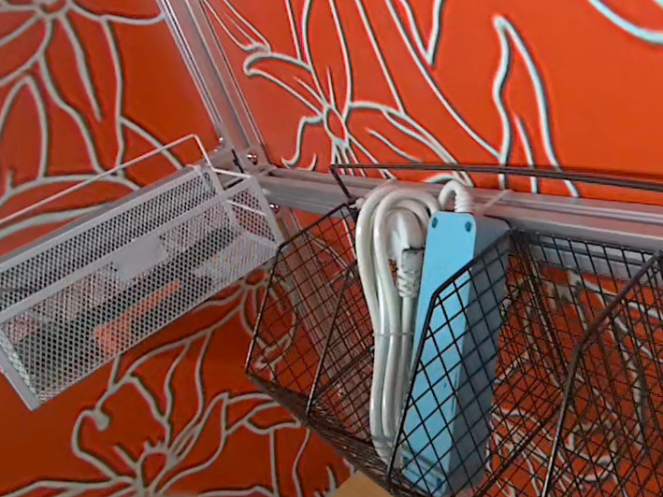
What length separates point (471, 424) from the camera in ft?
1.270

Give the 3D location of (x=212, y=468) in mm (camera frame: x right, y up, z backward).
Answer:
(-130, -252, -887)

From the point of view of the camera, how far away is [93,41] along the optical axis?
2.499 feet

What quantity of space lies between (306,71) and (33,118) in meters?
0.302

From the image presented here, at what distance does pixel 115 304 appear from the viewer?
0.645 meters

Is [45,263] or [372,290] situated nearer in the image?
[372,290]

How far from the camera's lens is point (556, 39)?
33.4cm

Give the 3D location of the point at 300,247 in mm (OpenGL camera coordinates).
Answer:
(-30, 5, -888)

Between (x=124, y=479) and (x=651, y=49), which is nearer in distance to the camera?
(x=651, y=49)

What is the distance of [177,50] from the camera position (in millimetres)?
799

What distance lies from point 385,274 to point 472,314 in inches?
3.02

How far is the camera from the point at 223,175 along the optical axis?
814 mm

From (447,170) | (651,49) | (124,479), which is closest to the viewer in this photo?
(651,49)

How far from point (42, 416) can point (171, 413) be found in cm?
12.7

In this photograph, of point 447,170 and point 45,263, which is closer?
point 447,170

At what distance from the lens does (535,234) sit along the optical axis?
0.384m

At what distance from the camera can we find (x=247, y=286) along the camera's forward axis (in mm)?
876

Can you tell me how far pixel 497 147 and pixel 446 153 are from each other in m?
0.064

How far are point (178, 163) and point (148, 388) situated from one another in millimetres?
247

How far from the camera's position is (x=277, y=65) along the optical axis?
67.2 cm

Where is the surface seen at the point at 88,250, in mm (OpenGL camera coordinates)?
(-237, 3, -759)

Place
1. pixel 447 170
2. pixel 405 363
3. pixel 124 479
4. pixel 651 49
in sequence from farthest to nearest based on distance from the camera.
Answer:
pixel 124 479
pixel 447 170
pixel 405 363
pixel 651 49

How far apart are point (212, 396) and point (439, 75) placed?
0.558 meters
